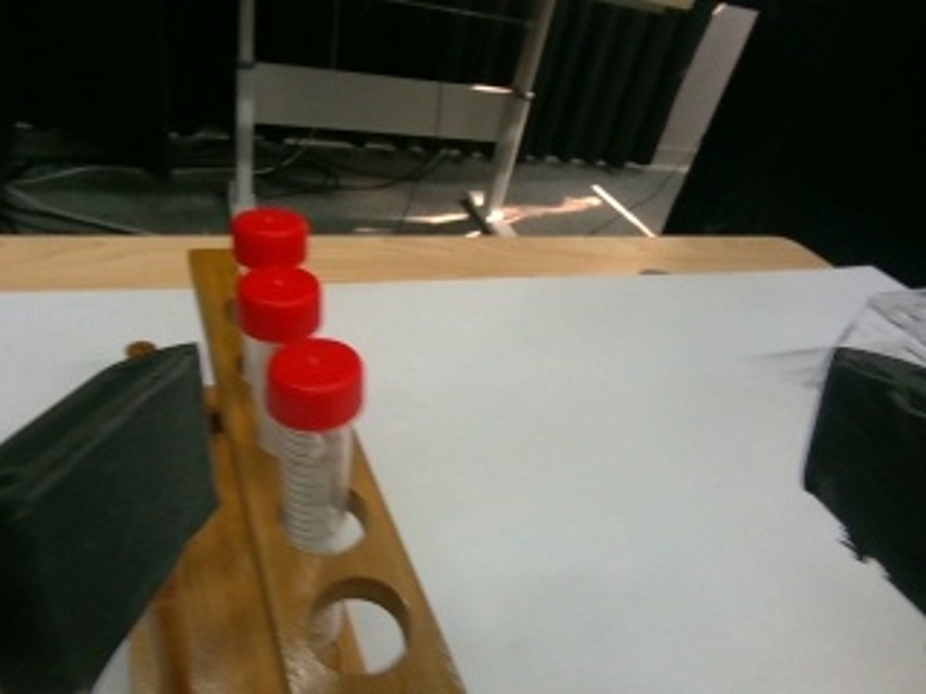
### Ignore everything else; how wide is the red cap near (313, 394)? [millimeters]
approx. 19 mm

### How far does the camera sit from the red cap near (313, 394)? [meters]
approx. 0.127 m

